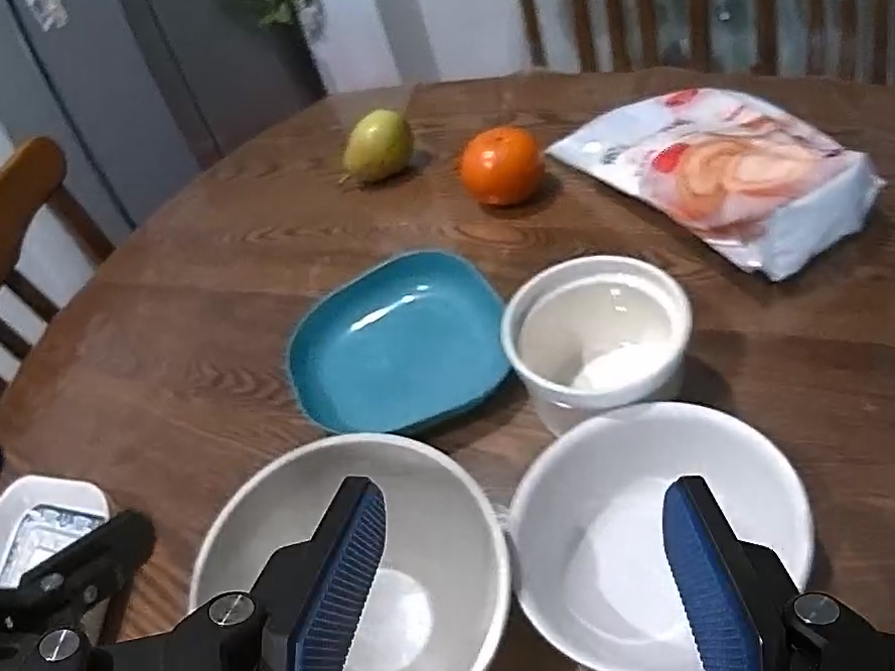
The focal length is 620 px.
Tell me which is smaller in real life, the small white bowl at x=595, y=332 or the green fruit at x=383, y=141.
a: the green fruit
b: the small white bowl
a

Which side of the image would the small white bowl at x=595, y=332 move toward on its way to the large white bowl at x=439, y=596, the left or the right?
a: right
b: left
b

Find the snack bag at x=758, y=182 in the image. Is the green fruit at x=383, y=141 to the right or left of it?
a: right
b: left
b

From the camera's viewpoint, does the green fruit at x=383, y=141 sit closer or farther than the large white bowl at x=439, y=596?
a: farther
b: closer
a

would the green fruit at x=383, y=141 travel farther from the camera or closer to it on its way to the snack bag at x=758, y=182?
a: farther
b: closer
b

